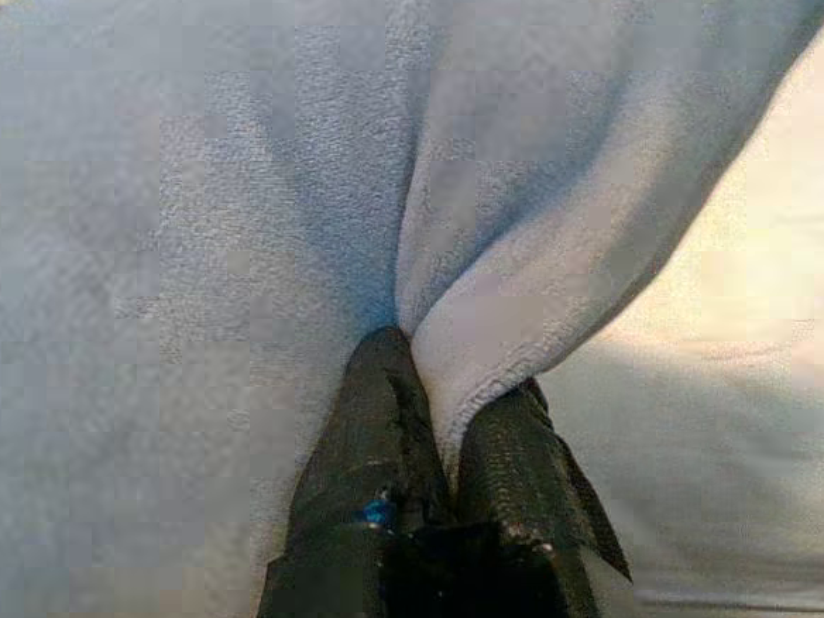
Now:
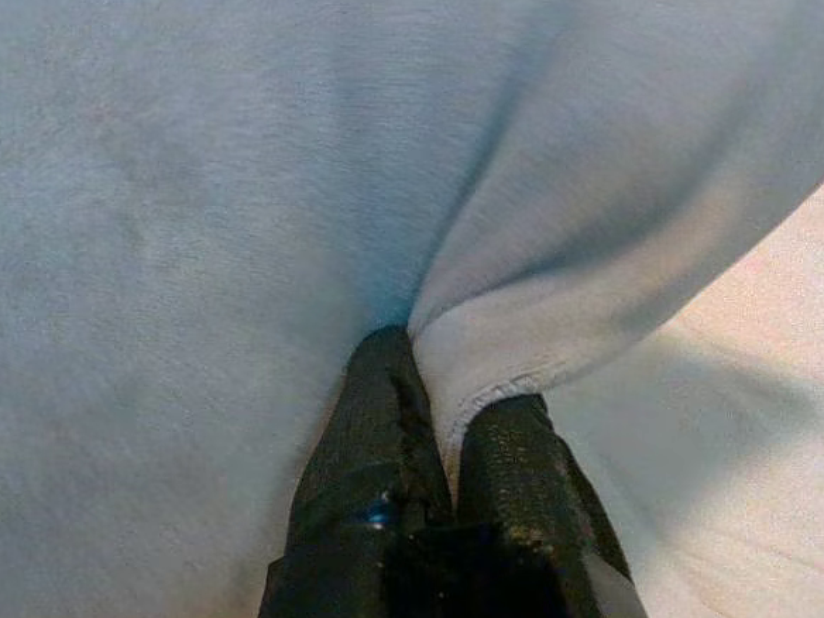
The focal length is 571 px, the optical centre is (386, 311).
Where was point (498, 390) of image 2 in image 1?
moved
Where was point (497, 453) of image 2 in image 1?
on the gripper
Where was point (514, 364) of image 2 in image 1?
moved
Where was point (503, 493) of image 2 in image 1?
on the gripper
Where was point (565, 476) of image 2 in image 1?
on the gripper
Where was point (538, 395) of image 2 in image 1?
on the gripper
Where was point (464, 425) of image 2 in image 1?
on the gripper
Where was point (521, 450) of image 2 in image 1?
on the gripper
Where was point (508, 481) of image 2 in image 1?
on the gripper
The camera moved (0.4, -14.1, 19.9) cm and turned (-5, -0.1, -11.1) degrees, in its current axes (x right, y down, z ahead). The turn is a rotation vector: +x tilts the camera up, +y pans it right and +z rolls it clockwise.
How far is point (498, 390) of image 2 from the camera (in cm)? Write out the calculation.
Match in image 1: it moved, so can't triangulate
Depth ≈ 7.2 cm
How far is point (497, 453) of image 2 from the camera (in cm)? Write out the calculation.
Match in image 1: it moves with the camera, so can't triangulate
Depth ≈ 6.6 cm
